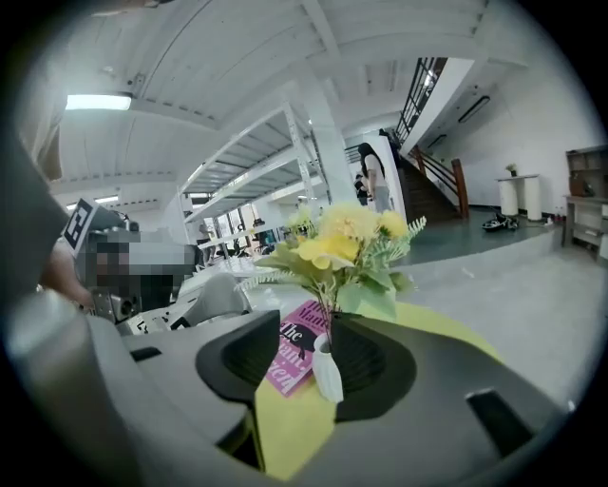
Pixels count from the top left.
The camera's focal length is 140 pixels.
What's the depth of the surface at 215,126 in this frame? 1.65 meters.
Is it the surface at 407,204 or the surface at 200,242 that's farther from the camera? The surface at 200,242.
Range to the surface at 278,110? 0.85 meters.
